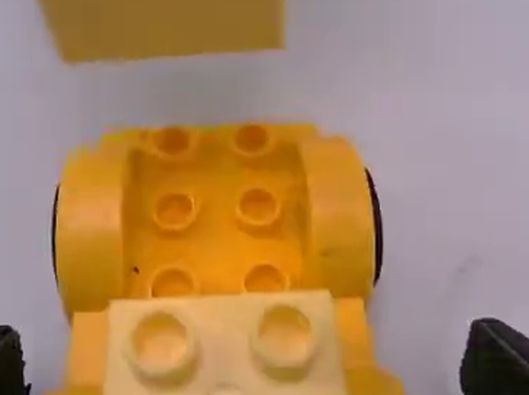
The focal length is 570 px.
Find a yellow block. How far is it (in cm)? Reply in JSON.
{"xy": [174, 211], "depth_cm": 11.1}
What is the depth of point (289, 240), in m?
0.108
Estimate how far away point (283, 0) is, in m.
0.075
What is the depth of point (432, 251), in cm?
13.2
